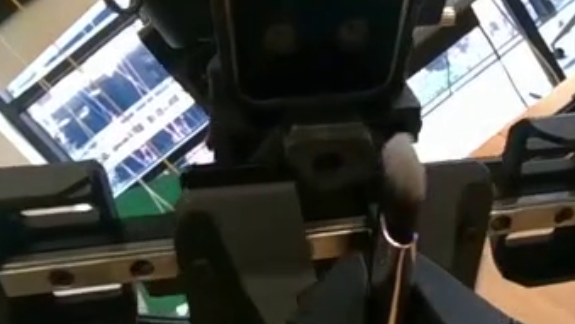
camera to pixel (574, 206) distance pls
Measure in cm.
15.5
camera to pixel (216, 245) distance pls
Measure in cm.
12.9
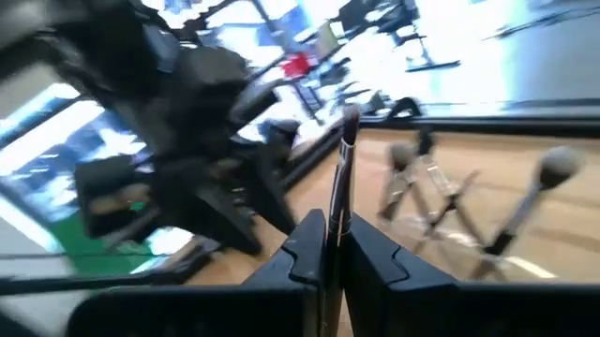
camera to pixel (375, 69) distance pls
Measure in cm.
336.5
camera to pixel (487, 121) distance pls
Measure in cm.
42.9
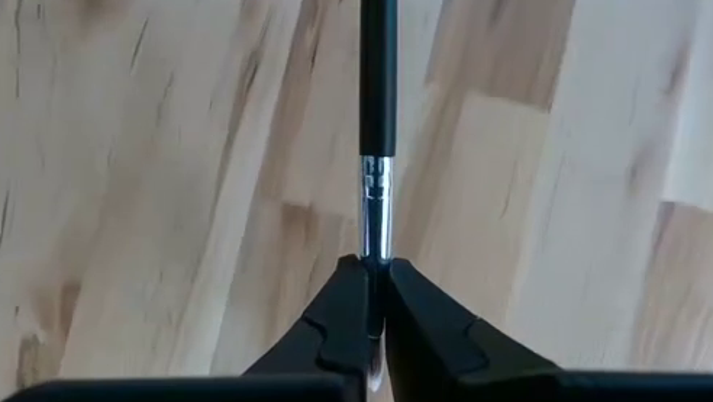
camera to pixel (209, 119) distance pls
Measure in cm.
14.5
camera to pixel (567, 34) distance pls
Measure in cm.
16.1
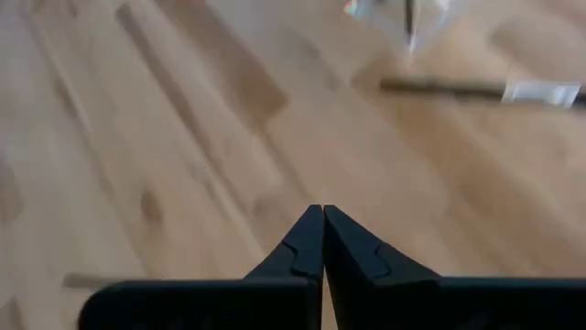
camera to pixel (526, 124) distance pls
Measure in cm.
19.5
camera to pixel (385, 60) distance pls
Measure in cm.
23.1
